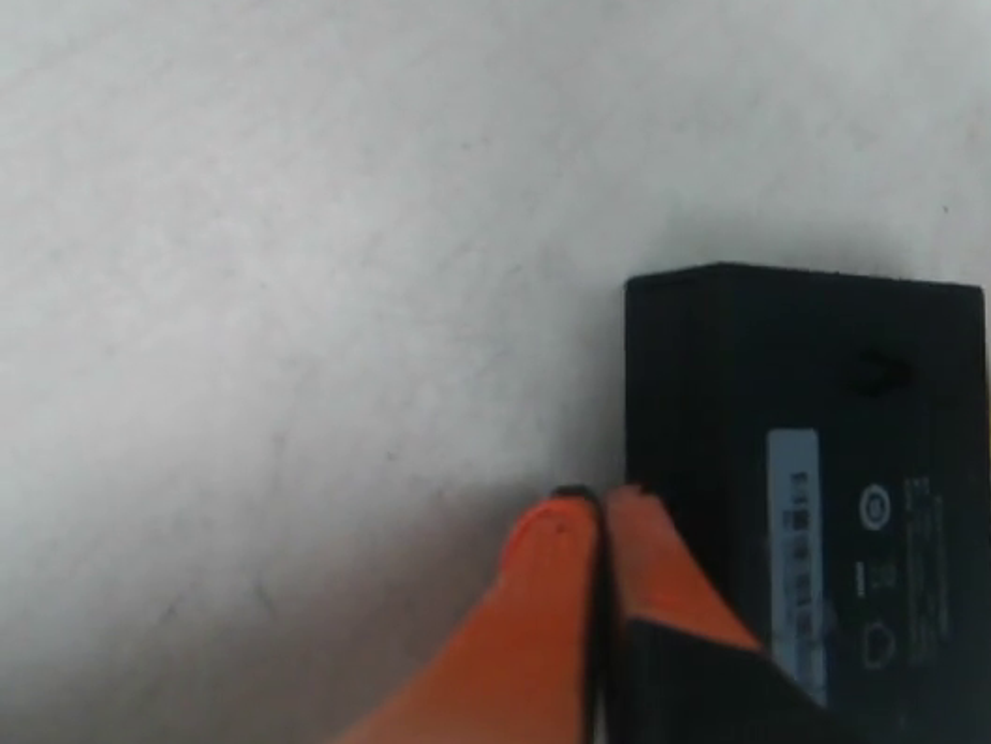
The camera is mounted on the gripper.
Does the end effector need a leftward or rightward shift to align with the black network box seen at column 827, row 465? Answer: My answer: right.
